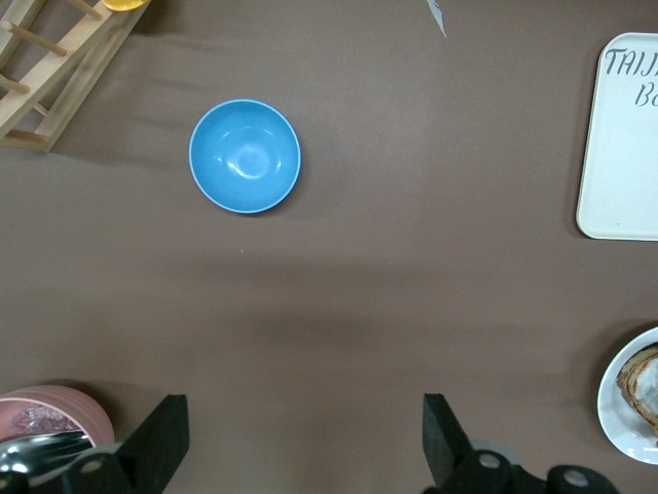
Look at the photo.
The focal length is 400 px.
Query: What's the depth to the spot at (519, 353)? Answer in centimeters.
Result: 58.2 centimeters
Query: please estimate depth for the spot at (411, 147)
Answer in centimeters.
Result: 53.1 centimeters
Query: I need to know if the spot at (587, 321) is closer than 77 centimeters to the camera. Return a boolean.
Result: true
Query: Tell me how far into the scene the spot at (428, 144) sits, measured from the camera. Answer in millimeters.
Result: 531 millimeters
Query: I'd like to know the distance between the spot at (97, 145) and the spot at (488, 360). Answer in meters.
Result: 0.623 meters
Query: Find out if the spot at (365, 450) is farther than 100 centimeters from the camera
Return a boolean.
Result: false
